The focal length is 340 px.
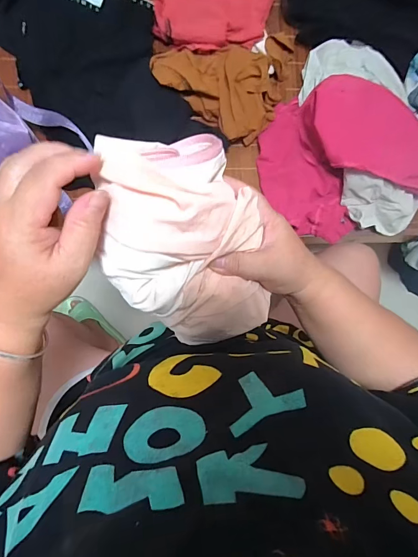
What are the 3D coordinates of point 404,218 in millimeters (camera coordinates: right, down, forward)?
(401, -122, 695)

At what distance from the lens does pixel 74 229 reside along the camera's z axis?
0.783ft

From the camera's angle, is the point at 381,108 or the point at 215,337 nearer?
the point at 215,337

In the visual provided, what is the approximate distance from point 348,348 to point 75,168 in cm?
28.2

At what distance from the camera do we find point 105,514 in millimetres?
182

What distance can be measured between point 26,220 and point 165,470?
17.7 cm

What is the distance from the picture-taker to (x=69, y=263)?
23.8 centimetres

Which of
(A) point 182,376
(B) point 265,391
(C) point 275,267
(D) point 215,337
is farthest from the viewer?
(D) point 215,337

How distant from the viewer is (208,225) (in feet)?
0.868

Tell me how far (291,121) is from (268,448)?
69.6 cm

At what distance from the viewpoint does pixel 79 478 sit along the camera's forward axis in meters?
0.195

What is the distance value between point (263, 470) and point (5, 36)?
3.054 feet

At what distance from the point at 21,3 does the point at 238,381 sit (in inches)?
34.36

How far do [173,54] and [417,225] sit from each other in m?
0.620

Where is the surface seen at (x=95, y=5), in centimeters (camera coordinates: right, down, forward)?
(-21.5, -51.5, 67.7)

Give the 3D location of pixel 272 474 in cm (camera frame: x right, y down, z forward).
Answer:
(3.7, 11.3, 19.3)

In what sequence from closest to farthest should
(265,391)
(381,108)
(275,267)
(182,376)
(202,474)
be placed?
(202,474) → (265,391) → (182,376) → (275,267) → (381,108)

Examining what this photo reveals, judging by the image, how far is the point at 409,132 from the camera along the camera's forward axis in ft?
2.152

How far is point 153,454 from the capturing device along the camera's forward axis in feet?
0.707

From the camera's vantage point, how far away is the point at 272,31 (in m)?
0.782

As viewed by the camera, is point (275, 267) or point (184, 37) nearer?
point (275, 267)

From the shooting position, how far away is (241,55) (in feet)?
2.264

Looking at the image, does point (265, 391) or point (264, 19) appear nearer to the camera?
point (265, 391)
